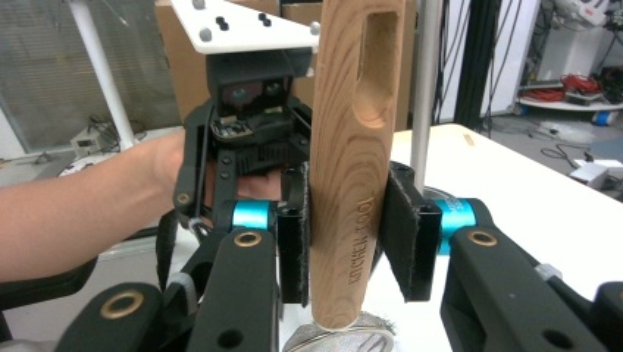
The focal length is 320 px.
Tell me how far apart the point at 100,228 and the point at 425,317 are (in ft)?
1.062

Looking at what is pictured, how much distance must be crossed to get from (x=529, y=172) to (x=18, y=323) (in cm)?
168.5

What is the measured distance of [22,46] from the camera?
1907 millimetres

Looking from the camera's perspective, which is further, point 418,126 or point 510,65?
point 510,65

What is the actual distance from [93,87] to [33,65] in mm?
321

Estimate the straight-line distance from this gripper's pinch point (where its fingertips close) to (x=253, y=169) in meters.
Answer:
0.101

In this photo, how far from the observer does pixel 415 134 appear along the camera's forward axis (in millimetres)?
362

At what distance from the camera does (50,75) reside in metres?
2.013

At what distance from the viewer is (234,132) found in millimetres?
192

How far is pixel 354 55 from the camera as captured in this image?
0.247ft

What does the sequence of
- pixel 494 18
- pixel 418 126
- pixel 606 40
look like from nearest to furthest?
pixel 418 126 → pixel 494 18 → pixel 606 40

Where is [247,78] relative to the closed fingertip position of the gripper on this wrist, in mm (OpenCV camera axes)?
(-44, -62, 63)

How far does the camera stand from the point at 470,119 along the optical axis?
4.407 ft

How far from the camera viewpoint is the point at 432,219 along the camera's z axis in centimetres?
7.7

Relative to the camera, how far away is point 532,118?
246.0cm

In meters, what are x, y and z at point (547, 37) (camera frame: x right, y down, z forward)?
(1.906, -1.123, 2.547)

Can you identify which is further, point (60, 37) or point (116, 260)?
point (60, 37)

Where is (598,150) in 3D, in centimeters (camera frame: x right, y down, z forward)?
(176.7, -16.1, 194.1)

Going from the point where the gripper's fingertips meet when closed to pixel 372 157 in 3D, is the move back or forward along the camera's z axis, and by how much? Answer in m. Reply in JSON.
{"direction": "back", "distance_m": 0.025}

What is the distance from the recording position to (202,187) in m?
0.172

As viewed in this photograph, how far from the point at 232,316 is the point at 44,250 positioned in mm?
372

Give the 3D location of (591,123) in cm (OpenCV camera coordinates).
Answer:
(204.8, -38.5, 230.8)

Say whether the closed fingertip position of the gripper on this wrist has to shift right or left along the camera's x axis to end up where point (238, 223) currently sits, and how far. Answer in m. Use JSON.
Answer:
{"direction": "left", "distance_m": 0.027}

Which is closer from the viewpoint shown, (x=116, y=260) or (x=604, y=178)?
(x=116, y=260)

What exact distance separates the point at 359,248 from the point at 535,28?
3.319 metres

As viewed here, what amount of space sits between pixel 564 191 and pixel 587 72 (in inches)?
114.58

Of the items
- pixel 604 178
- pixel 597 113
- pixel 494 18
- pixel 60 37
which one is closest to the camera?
pixel 494 18
